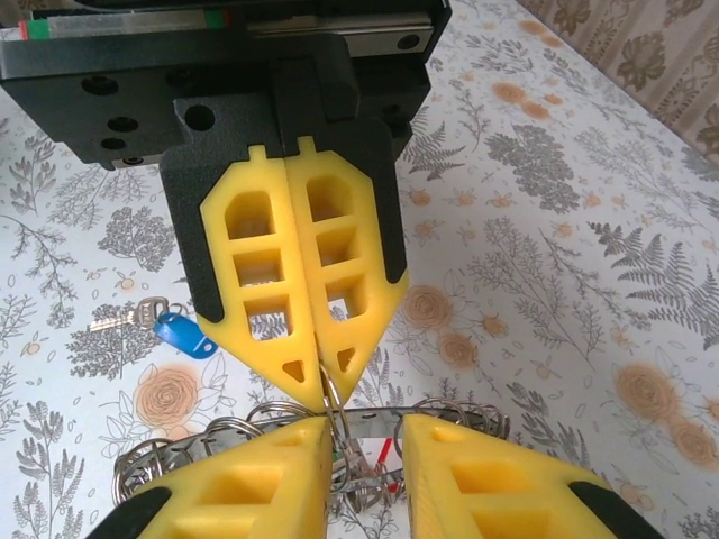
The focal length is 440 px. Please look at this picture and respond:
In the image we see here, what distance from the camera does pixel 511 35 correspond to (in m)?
0.608

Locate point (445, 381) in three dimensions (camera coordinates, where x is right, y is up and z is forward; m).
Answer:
(0.059, -0.080, 0.312)

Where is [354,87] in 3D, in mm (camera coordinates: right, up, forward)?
(-2, 42, 101)

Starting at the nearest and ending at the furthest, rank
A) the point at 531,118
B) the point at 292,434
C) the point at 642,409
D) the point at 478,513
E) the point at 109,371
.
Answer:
the point at 478,513 < the point at 292,434 < the point at 109,371 < the point at 642,409 < the point at 531,118

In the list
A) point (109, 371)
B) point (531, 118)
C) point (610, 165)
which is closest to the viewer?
point (109, 371)

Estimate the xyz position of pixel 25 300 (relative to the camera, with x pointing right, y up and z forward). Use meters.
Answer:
(-0.245, -0.023, 0.315)

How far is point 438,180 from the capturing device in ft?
1.400

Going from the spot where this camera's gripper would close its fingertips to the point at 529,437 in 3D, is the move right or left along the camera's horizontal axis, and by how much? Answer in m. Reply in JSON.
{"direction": "right", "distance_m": 0.111}

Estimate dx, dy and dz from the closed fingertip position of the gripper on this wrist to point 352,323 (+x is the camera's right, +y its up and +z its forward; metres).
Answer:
(-0.004, 0.022, 0.014)

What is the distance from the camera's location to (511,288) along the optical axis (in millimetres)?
363

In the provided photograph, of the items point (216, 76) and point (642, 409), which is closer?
point (216, 76)

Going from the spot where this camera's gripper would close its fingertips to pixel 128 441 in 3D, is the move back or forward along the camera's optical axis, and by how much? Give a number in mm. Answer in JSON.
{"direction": "forward", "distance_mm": 175}

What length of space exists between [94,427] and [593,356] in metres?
0.352

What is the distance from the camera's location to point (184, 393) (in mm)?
289

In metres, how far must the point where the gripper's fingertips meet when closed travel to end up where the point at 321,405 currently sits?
0.018

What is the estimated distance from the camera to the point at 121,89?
0.094 metres

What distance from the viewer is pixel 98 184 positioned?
1.258ft

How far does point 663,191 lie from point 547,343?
0.246m

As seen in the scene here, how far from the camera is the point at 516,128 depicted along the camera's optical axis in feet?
1.595

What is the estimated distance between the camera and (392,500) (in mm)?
265

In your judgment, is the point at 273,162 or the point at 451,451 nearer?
the point at 451,451

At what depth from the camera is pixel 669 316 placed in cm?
36.2

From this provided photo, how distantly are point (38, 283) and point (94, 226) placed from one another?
6.1cm

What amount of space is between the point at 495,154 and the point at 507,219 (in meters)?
0.090

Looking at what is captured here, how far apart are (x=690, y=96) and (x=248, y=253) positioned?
62.7 centimetres

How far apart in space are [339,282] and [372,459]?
0.206 m

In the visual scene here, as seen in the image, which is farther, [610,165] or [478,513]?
[610,165]
